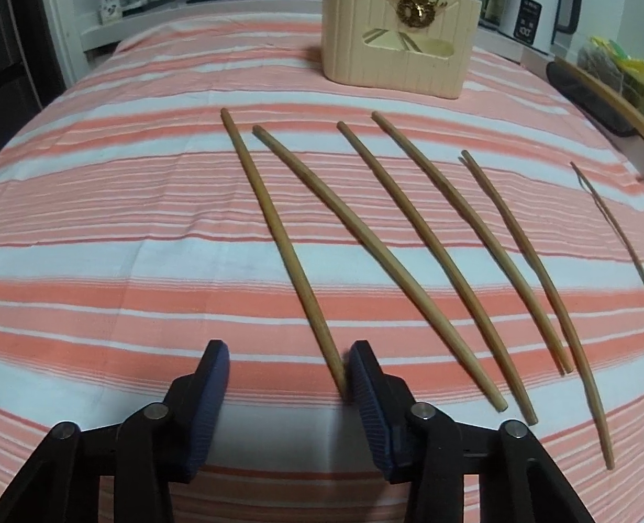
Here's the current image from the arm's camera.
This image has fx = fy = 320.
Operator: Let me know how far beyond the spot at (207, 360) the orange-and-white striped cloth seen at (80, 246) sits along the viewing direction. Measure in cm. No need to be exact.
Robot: 5 cm farther.
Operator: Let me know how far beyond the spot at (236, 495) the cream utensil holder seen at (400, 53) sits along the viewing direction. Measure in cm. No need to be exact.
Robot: 18 cm farther.
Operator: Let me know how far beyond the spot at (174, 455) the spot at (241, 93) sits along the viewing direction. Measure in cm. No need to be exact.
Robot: 21 cm farther.
